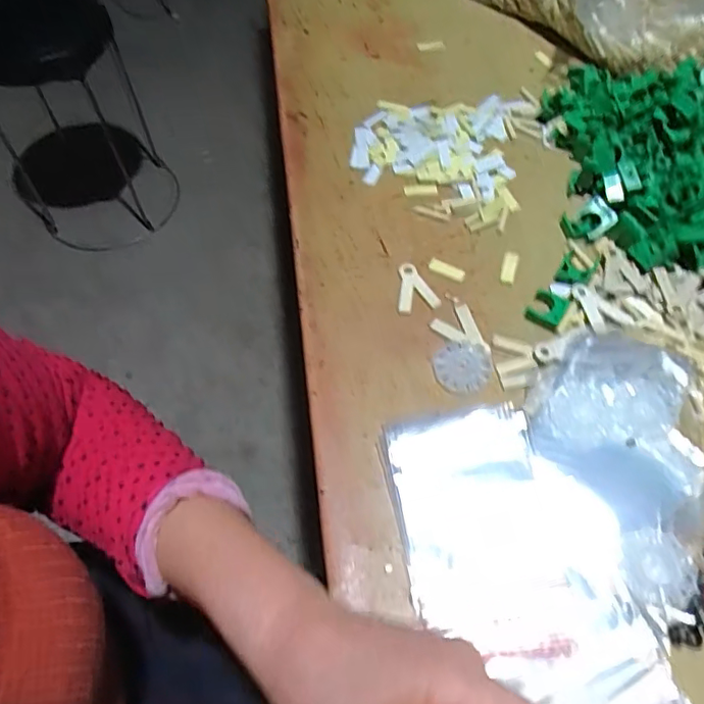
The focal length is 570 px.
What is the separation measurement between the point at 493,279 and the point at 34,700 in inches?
14.61

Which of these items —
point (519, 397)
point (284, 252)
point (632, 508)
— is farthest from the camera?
point (284, 252)

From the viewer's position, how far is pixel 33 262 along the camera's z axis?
1397 millimetres

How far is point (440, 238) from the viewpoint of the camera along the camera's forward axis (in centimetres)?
45.7

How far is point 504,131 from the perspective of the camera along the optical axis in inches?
20.58

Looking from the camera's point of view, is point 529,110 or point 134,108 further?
point 134,108

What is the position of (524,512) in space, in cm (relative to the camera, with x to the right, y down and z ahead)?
(10.2, 9.5, 33.8)

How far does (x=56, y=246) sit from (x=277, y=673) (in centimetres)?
139.9

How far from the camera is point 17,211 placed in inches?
53.26

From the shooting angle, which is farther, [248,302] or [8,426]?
[248,302]

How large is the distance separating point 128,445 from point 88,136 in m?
1.426

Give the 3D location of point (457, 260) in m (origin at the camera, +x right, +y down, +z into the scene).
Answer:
(0.082, -0.071, 0.447)

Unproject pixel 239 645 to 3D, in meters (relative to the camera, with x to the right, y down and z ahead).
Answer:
(-0.048, 0.125, 0.243)

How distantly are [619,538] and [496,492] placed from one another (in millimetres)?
72

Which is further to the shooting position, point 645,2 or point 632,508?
point 645,2

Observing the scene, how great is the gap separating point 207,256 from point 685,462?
1243 mm

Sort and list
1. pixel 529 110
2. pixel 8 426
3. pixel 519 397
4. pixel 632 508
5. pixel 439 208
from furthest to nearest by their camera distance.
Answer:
pixel 529 110 → pixel 439 208 → pixel 519 397 → pixel 632 508 → pixel 8 426

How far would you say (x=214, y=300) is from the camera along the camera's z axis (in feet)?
4.613

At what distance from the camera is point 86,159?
55.63 inches

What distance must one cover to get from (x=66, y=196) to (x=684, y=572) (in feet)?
4.842

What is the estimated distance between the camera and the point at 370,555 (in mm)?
330

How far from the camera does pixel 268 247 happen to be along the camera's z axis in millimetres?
1393

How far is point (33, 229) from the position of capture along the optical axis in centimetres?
137.6
